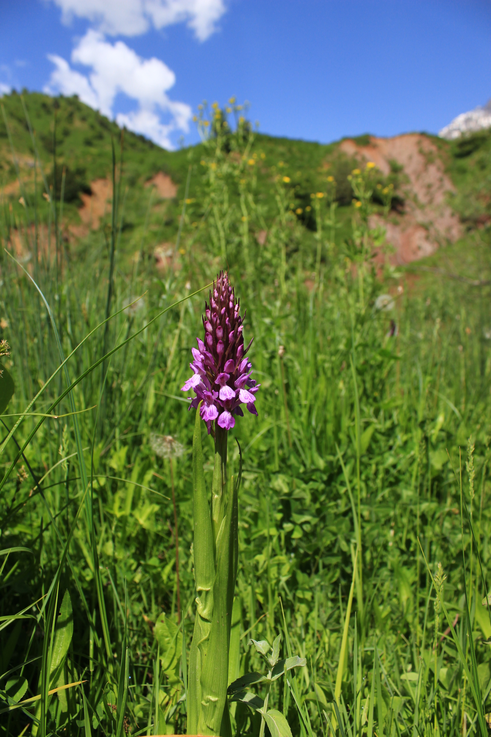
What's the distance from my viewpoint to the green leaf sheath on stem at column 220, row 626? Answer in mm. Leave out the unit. 247
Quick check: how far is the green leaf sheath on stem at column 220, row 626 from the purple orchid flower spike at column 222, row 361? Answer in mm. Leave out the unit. 140
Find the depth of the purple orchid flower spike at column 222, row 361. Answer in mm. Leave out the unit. 272
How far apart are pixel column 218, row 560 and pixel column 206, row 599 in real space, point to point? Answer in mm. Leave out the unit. 25
